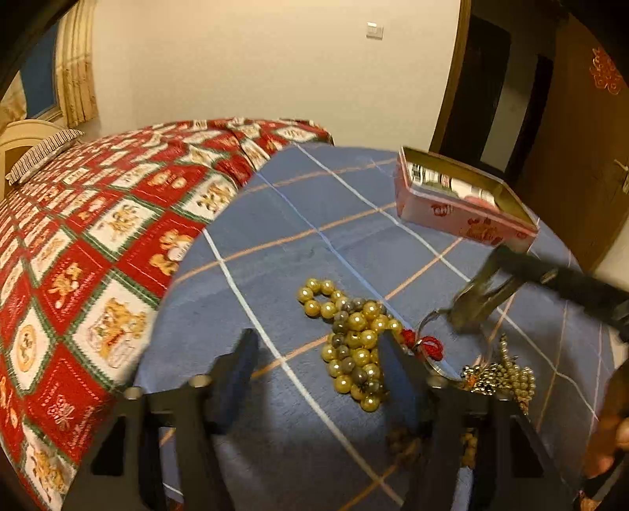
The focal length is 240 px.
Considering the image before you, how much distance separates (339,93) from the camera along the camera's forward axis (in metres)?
1.105

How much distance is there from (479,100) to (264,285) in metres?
3.232

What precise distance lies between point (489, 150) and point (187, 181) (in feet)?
11.062

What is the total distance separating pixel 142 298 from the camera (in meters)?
0.166

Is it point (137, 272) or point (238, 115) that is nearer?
point (137, 272)

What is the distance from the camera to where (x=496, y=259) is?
0.111 meters

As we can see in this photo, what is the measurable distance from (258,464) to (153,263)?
0.189 m

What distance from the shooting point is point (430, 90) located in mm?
948

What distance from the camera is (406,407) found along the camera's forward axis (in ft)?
0.233

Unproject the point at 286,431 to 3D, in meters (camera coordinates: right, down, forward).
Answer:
(-0.016, 0.082, 0.104)

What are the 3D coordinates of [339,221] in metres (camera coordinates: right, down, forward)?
(0.022, -0.049, 0.236)

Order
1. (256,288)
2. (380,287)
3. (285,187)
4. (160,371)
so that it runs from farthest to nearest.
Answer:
(285,187), (380,287), (256,288), (160,371)

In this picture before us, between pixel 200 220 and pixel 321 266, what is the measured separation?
0.148 meters

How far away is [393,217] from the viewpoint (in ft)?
0.846

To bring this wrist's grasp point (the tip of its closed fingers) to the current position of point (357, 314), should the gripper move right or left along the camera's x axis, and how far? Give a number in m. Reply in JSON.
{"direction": "right", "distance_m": 0.024}

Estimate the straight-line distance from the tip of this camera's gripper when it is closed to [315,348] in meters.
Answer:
0.017

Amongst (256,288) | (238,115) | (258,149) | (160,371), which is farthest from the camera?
(238,115)

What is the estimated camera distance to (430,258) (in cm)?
21.7

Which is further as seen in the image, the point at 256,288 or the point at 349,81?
the point at 349,81

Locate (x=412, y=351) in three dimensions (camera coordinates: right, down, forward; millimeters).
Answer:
(65, 55, 149)

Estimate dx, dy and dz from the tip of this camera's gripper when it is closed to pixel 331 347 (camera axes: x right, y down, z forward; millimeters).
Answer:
(8, 10, 6)

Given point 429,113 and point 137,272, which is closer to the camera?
point 137,272

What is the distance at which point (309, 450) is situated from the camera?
98 mm

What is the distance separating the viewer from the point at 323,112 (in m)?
1.212

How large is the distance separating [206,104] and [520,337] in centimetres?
188.1

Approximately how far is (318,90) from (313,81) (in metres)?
0.065

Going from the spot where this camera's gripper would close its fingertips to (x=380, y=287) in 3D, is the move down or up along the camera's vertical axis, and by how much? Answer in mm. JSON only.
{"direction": "up", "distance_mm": 22}
